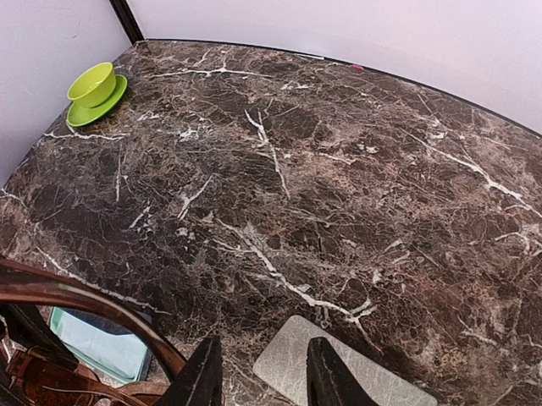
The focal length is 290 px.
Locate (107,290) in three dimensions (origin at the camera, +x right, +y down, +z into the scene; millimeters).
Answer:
(-191, 107, 312)

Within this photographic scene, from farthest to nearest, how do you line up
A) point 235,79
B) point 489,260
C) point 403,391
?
point 235,79 → point 489,260 → point 403,391

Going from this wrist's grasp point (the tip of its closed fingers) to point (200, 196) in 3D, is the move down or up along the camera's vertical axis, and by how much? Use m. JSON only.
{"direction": "up", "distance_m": 0.060}

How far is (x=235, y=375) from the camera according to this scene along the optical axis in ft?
0.811

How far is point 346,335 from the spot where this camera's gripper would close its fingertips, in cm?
19.1

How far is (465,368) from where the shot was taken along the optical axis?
0.207 metres

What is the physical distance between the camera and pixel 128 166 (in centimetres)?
40.8

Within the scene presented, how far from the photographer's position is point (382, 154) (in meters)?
0.344

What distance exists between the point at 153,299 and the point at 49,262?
0.203 meters

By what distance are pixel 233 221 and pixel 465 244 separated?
269mm

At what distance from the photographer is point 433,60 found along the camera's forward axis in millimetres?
374

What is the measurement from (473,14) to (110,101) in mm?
644

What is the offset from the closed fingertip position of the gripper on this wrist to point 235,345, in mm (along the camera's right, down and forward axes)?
(-28, 88, 169)

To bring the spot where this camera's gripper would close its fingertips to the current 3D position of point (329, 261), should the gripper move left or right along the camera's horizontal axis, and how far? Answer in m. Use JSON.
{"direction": "right", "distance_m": 0.068}

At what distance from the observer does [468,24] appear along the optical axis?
0.947 feet

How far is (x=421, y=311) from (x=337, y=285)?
92mm

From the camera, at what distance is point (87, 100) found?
47.0 centimetres

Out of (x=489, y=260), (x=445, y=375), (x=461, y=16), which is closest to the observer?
(x=445, y=375)

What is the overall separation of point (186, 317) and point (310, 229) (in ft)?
0.536

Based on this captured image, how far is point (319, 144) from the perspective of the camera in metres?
0.367

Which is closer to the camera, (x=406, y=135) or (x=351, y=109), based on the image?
(x=406, y=135)

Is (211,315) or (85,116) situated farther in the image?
(85,116)

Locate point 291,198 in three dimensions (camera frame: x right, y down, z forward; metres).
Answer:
(0.033, -0.006, 0.335)

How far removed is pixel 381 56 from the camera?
1.391 ft

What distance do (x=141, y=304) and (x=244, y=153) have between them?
229 millimetres

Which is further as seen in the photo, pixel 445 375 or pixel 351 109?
pixel 351 109

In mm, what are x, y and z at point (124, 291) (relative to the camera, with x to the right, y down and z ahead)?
(-166, 105, 309)
